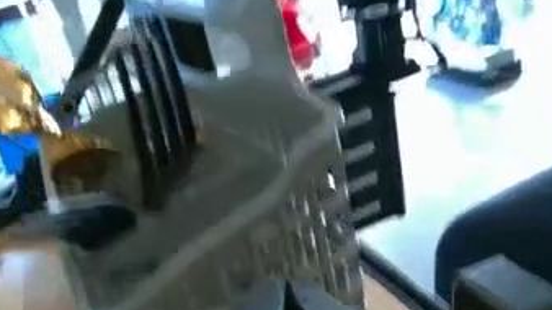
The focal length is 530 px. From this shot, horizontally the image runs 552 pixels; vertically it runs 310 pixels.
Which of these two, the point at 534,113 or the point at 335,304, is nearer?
the point at 335,304

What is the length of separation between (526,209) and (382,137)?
191 mm

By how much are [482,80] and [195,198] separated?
2417mm

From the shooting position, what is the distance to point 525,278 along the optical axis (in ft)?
0.784

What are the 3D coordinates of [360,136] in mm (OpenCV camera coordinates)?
(105, -22, 695)

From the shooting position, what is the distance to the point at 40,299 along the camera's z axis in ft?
1.313

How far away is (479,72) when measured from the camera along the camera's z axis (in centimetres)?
239.0

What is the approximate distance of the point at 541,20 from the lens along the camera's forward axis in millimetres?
2803

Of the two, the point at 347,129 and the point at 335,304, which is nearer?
the point at 335,304

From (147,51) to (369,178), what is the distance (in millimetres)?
518

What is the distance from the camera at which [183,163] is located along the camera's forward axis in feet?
0.775

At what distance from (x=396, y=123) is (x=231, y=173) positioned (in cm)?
52.8

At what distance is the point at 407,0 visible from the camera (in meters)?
0.667

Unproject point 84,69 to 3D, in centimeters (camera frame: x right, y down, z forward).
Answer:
(-19.5, -8.6, 53.3)

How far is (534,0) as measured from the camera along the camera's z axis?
2.789 metres

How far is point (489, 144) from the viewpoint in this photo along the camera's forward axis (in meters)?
1.879

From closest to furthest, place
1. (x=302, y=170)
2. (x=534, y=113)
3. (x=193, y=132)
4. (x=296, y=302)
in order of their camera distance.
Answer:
(x=296, y=302) → (x=302, y=170) → (x=193, y=132) → (x=534, y=113)
